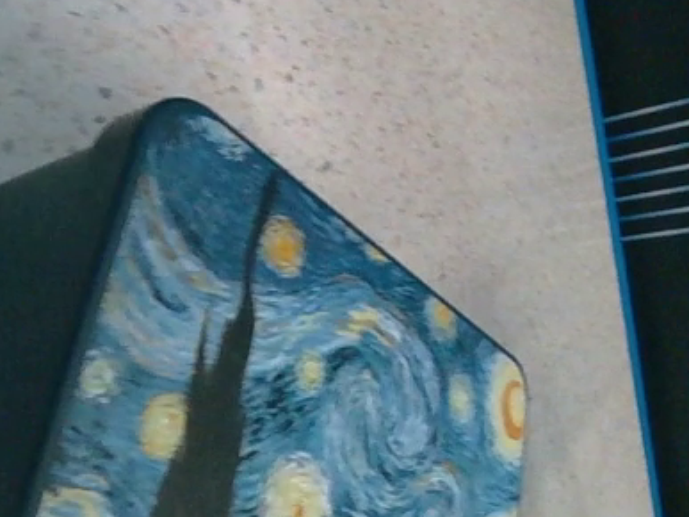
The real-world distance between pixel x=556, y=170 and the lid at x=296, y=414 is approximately 0.426 m.
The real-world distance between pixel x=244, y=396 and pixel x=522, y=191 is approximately 0.366 m.
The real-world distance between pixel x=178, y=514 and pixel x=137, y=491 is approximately 0.010 m.
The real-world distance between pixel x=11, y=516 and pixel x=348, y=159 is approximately 0.230 m.
